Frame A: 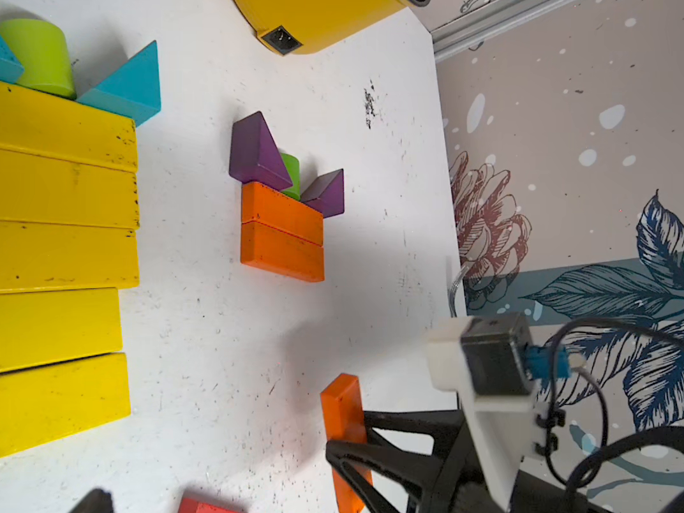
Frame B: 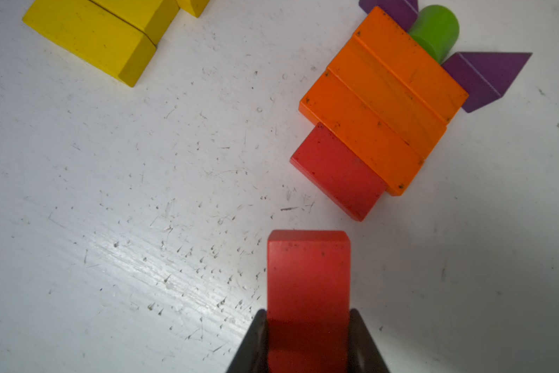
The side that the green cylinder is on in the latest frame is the right.
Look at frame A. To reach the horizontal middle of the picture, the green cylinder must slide right.
